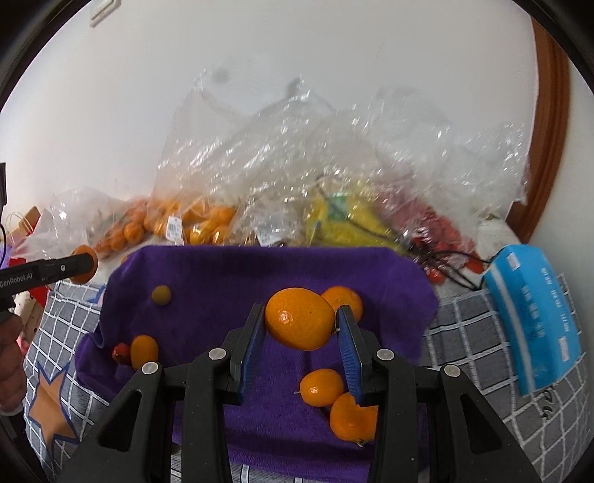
The oval orange fruit at x=300, y=319 less wide than 7 cm? Answer yes or no.
yes
What is the depth value of the oval orange fruit at x=300, y=319? Roughly is fine.
11 cm
